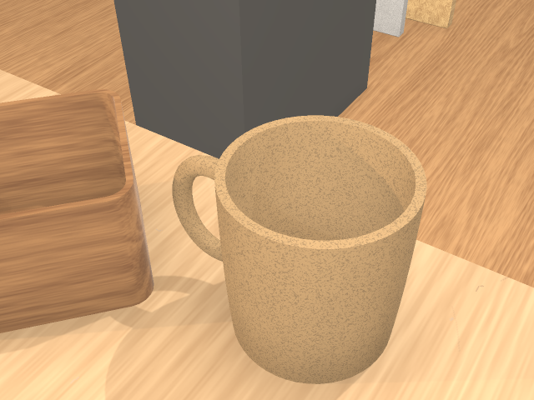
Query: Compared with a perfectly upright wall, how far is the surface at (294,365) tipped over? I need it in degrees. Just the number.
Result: 3
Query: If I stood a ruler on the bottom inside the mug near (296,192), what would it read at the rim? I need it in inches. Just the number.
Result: 3
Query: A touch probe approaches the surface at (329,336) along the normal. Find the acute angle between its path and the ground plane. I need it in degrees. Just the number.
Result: 2
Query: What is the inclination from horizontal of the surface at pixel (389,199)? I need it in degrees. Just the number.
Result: 89
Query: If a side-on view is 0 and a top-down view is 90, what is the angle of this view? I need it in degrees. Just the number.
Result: 41
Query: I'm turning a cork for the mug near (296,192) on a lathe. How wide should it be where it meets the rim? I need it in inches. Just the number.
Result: 3
